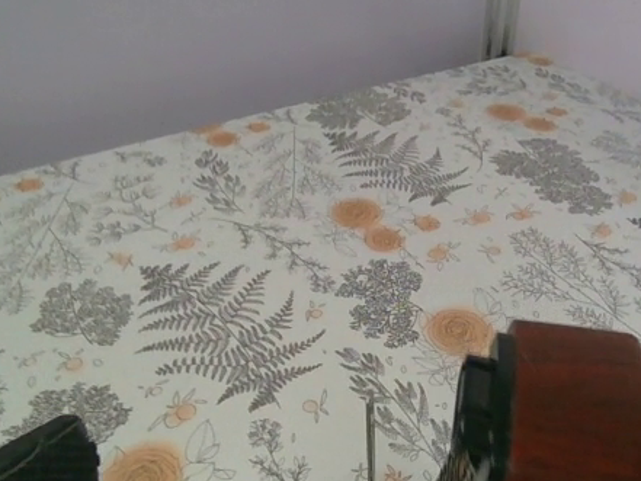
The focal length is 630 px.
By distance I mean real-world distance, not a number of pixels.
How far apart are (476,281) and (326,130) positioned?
0.251m

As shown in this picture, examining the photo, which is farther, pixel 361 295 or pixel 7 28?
pixel 7 28

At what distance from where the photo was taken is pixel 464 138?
1.917ft

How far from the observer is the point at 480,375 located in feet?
0.373

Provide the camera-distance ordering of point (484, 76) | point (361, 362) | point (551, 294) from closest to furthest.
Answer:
point (361, 362) → point (551, 294) → point (484, 76)

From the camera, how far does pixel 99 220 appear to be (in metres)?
0.502

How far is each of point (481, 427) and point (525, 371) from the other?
0.041 ft

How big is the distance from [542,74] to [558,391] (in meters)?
0.677

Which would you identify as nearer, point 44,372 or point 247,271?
point 44,372

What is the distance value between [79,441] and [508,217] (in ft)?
1.399

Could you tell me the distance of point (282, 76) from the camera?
2.290ft

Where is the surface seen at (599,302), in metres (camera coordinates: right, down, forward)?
(0.186, 0.042, 0.397)

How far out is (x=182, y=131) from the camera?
2.233ft

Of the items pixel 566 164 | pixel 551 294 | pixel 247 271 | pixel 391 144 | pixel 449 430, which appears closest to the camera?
pixel 449 430

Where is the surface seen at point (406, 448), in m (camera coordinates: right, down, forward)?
(0.045, 0.108, 0.322)

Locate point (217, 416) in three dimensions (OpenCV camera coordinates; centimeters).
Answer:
(-5.4, 9.5, 34.7)

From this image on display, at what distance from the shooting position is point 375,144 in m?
0.583

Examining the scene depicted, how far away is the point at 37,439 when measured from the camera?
0.089 m

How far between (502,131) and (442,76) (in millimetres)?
142

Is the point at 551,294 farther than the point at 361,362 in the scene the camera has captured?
Yes

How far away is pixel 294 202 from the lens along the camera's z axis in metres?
0.510

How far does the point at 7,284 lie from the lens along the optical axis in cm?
44.6

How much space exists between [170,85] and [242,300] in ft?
1.042
